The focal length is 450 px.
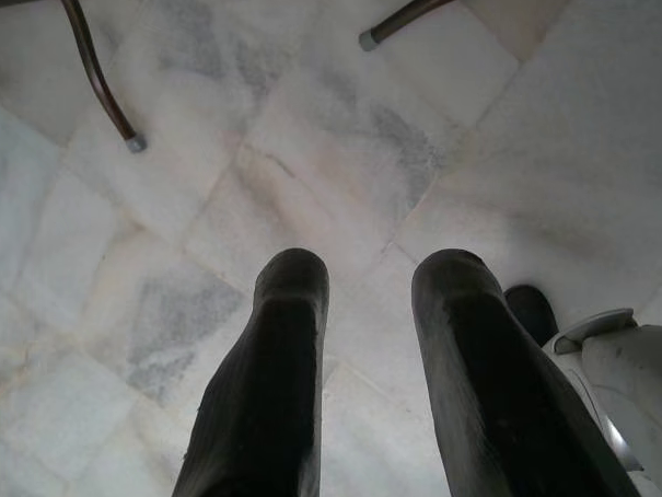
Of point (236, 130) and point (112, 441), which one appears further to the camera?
point (112, 441)

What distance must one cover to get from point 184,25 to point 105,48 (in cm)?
14.0

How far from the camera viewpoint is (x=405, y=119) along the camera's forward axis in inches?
24.44

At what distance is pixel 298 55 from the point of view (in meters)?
0.66

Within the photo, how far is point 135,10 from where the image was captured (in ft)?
2.34

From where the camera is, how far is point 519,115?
58.9 cm

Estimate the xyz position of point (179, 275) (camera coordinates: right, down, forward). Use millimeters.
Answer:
(-235, 42, 702)

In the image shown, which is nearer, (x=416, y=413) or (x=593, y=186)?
(x=593, y=186)

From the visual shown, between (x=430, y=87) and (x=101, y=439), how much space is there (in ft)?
2.51

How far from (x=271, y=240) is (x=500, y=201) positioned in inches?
12.76

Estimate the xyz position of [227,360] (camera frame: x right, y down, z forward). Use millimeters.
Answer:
(-21, 22, 90)

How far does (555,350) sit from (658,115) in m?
0.40

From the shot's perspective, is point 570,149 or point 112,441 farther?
point 112,441

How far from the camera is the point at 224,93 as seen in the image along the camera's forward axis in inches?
26.75

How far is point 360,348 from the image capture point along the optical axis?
0.65m

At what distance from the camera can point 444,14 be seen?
60.9cm

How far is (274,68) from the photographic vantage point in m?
0.66
